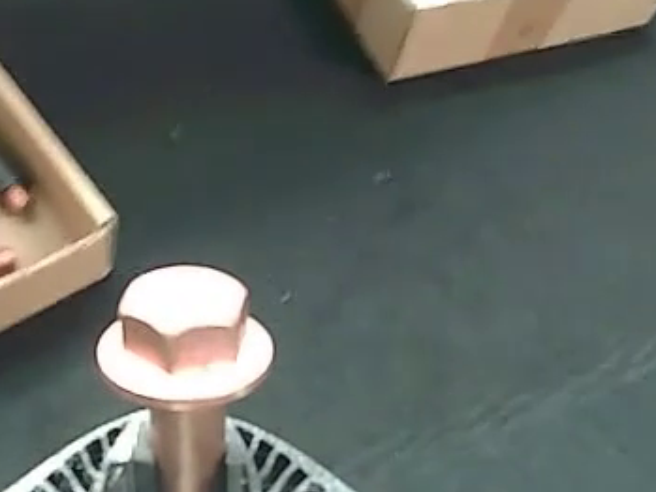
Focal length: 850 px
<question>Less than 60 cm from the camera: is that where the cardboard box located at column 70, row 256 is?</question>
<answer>Yes.</answer>
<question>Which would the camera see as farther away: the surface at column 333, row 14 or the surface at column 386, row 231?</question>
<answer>surface at column 333, row 14</answer>
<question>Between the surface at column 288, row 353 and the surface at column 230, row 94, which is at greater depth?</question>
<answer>surface at column 230, row 94</answer>
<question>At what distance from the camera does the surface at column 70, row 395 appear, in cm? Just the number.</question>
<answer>32.6</answer>
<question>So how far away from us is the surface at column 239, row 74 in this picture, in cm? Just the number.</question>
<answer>44.5</answer>
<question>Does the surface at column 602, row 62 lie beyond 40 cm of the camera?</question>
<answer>Yes.</answer>
